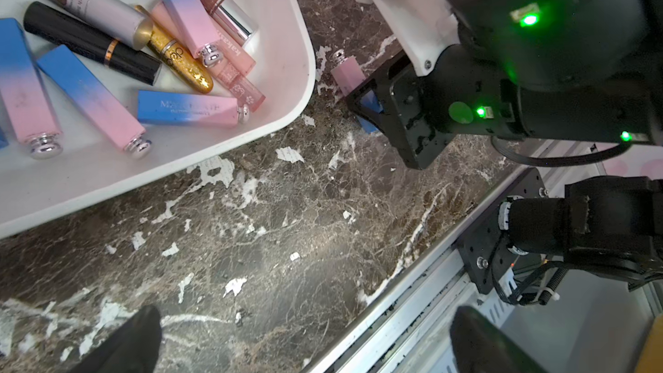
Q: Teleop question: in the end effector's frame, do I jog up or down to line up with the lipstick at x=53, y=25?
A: The gripper should go up.
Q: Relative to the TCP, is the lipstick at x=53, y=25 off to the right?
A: No.
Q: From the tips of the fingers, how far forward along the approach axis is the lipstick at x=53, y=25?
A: 5.6 inches more.
